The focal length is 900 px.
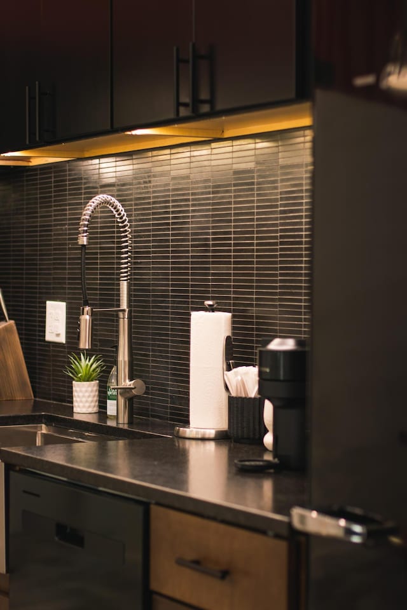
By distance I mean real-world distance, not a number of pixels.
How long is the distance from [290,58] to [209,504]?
3.19ft

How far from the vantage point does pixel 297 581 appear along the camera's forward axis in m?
1.58

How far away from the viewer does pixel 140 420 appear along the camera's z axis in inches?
111

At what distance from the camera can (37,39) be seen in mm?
2824

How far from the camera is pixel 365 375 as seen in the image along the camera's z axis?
1.40 m

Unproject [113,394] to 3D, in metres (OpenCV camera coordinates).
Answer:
(-0.28, 0.28, 2.84)

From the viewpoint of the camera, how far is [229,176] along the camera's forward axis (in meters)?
2.61

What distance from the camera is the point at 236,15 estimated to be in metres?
2.10

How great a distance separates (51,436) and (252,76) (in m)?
1.41

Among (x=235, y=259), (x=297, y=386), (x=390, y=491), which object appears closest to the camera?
(x=390, y=491)

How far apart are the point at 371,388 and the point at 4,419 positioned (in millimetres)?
1793

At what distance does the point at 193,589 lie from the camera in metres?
1.74

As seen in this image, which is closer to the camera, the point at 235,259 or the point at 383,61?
the point at 383,61

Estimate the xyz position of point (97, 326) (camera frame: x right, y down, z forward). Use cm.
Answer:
(-37, 7, 314)

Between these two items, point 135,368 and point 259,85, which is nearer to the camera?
point 259,85

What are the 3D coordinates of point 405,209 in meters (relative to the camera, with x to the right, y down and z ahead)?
(0.30, -0.14, 1.34)

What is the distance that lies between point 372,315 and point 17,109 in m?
1.87

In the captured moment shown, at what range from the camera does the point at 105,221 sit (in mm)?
3094

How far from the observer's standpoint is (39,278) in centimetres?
345

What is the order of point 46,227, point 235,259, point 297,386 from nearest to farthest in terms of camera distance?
point 297,386 < point 235,259 < point 46,227

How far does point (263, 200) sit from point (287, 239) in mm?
143

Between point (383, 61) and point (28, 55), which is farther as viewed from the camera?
point (28, 55)

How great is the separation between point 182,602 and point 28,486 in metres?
0.58
